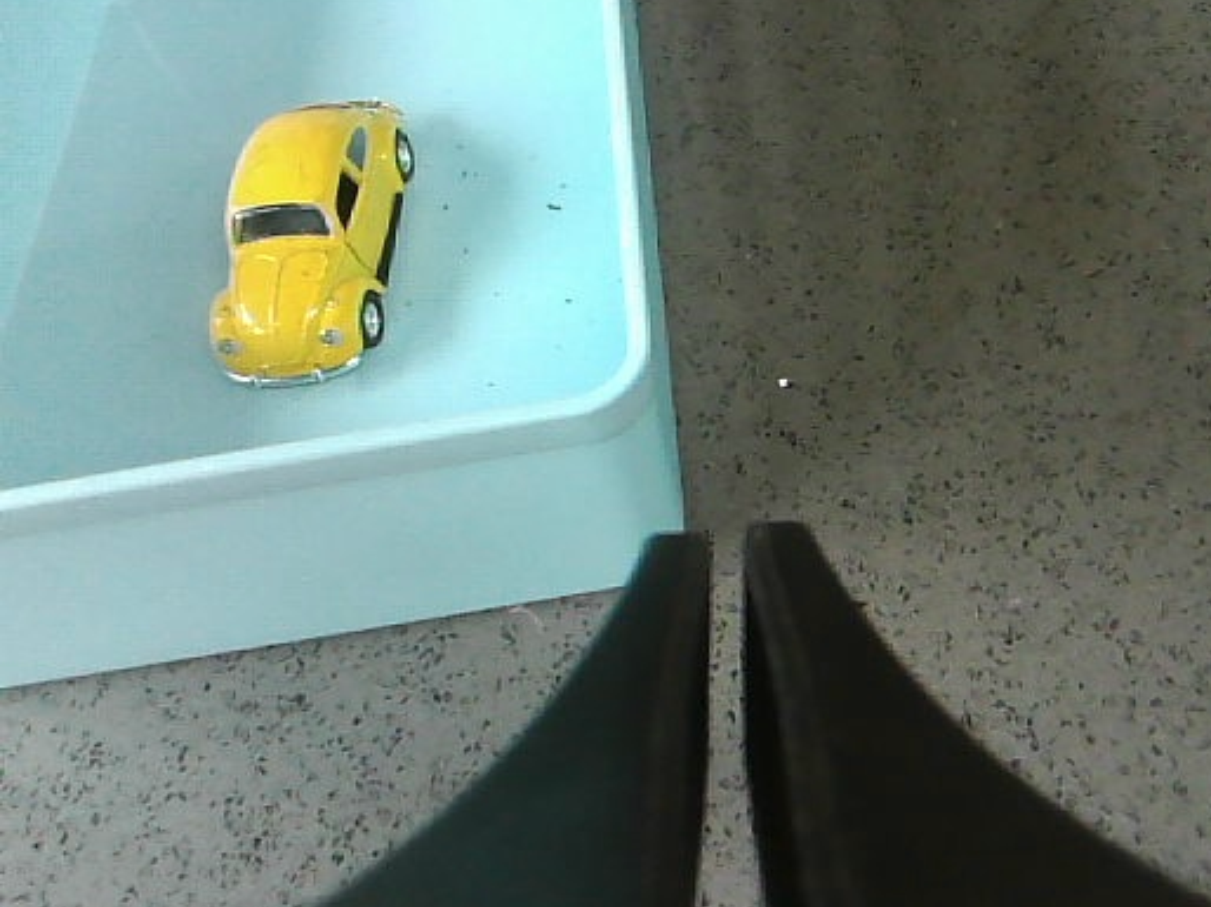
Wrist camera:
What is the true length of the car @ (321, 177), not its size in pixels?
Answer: It measures roughly 9 cm.
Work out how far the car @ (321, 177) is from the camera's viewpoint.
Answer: 35 cm.
